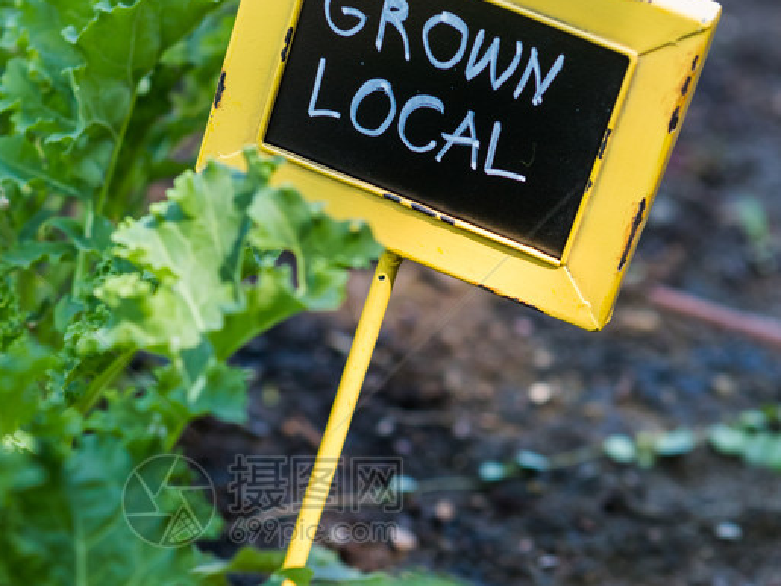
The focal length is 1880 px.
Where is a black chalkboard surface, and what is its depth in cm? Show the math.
Position in the image: (443, 97)
Edge pixels: (291, 32), (595, 161)
Span in the image = sqrt((595 - 291)^2 + (161 - 32)^2) = 330 px
Actual span: about 7.4 cm
Depth = focal length * actual span / span in the image = 1880 * 7.4 / 330 = 42.2 cm
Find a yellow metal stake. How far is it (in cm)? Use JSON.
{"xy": [335, 436], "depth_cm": 42.5}
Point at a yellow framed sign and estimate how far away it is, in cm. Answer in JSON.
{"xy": [455, 82], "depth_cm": 41.6}
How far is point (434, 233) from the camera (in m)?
0.42
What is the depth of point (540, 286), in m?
0.42
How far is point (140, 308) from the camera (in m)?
0.37
